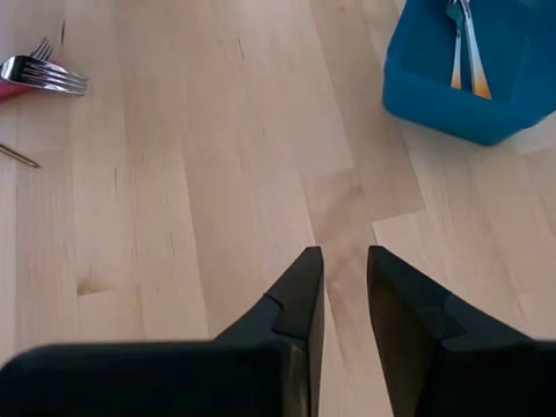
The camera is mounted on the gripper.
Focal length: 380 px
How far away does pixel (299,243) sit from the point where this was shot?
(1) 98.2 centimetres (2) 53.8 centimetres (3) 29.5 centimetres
(3)
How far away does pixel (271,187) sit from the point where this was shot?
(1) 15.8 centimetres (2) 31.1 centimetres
(2)
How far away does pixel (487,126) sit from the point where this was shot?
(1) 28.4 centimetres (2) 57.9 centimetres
(1)
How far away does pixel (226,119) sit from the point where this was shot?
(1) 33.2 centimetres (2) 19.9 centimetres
(1)
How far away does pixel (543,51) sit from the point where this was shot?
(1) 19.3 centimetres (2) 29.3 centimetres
(2)
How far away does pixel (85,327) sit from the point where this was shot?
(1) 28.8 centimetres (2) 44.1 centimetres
(1)
